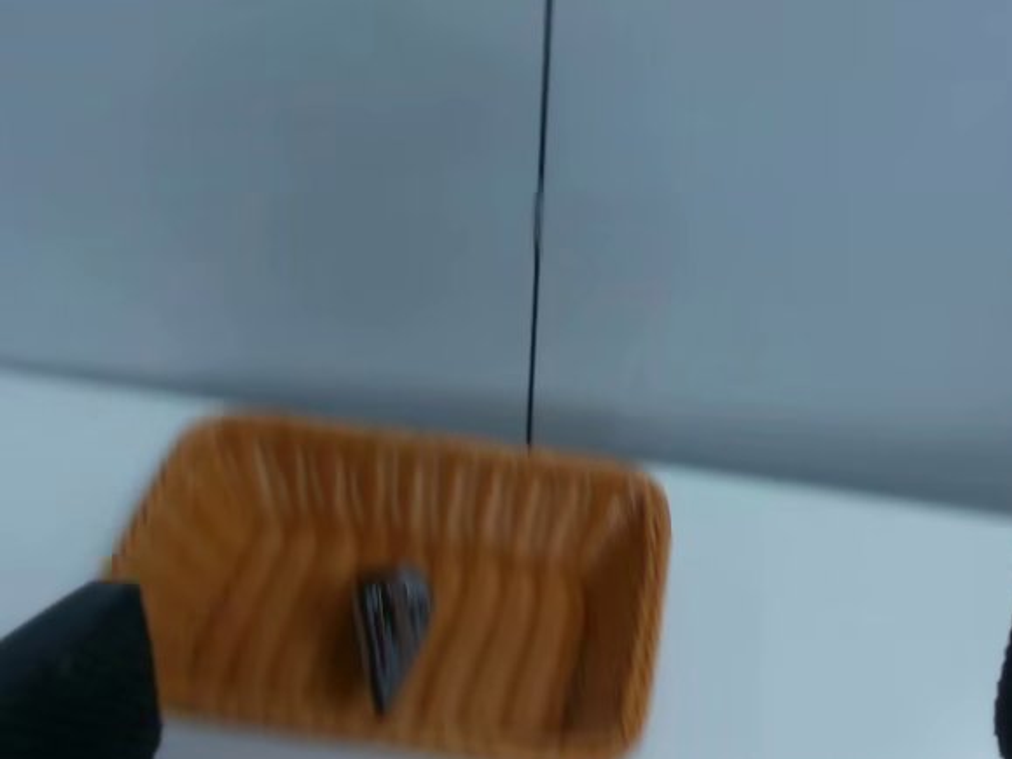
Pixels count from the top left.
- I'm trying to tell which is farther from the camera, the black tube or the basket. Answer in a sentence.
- Of the pair the black tube and the basket, the one farther out is the basket.
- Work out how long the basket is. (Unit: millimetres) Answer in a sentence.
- The real-world length of the basket comes to approximately 289 mm.
